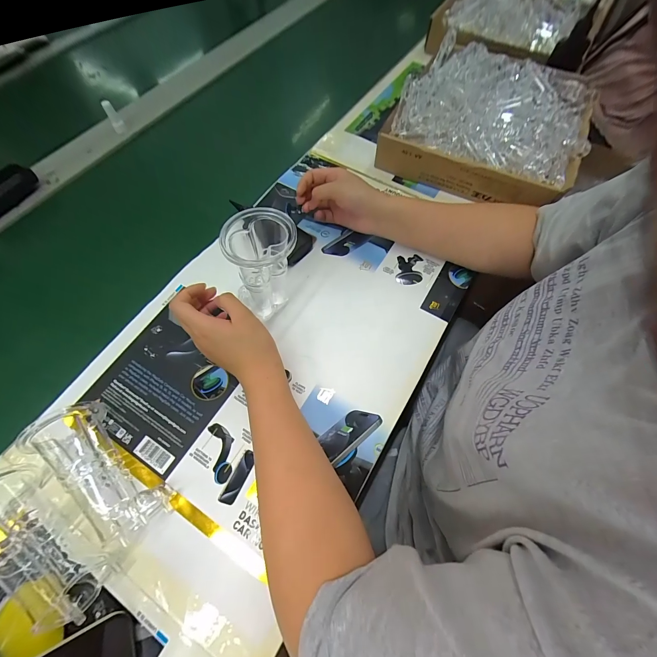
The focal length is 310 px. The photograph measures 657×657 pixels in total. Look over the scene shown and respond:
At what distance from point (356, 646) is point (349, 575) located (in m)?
0.040

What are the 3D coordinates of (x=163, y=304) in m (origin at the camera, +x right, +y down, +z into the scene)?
(-0.214, -0.031, 0.399)

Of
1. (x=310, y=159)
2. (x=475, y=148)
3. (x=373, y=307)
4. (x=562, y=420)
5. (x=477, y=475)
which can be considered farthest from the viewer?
(x=310, y=159)

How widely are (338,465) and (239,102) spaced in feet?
2.591

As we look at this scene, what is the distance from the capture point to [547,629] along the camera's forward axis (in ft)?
0.353

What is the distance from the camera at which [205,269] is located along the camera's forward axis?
1.418ft

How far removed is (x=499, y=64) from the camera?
1.558 ft

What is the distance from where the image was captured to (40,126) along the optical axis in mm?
578

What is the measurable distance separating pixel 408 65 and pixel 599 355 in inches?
26.57

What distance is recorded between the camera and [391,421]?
1.117 feet

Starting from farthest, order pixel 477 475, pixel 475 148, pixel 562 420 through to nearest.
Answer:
pixel 475 148 > pixel 477 475 > pixel 562 420

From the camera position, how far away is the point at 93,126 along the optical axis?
575mm

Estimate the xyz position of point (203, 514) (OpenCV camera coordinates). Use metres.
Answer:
(-0.122, 0.182, 0.302)

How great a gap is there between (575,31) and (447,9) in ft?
0.748

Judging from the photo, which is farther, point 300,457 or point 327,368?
point 327,368

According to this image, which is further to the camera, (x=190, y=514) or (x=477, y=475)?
(x=190, y=514)

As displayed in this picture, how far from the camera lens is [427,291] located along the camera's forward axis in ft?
1.354

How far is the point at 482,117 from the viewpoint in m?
0.453

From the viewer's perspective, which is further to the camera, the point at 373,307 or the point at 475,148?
the point at 475,148

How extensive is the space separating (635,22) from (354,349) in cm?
98.6

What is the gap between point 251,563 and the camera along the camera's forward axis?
11.20 inches

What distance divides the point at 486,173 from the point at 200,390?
480 mm

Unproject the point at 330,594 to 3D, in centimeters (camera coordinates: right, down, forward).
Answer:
(0.2, 18.5, 21.4)
